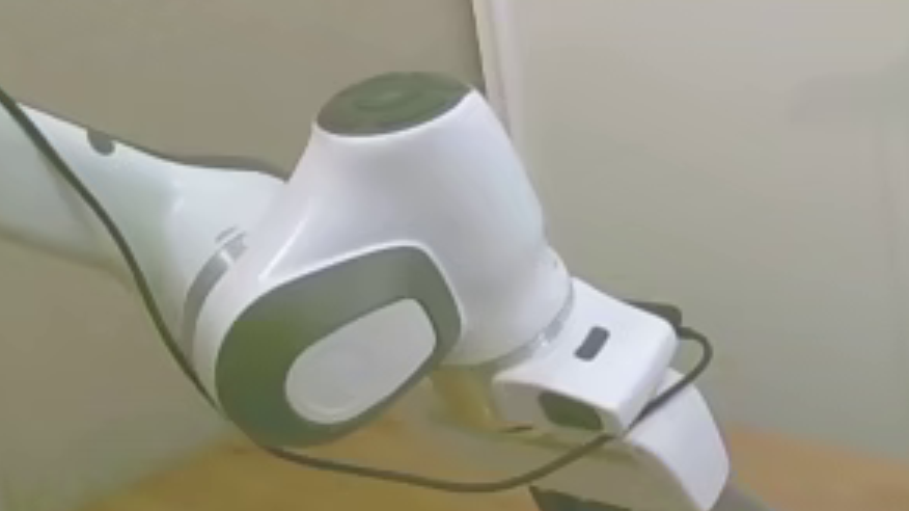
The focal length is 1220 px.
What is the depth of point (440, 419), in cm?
69.2
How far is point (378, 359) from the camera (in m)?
0.53
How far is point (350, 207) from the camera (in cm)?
52.9
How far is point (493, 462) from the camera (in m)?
0.69
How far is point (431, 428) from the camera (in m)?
0.70
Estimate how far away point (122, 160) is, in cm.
57.6
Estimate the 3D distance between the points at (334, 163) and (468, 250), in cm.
7.2
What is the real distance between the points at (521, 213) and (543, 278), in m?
0.04
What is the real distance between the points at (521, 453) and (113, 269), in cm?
23.5
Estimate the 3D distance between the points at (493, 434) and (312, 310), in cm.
19.1
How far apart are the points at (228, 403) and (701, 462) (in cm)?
23.7
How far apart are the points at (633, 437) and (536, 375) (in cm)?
5.7
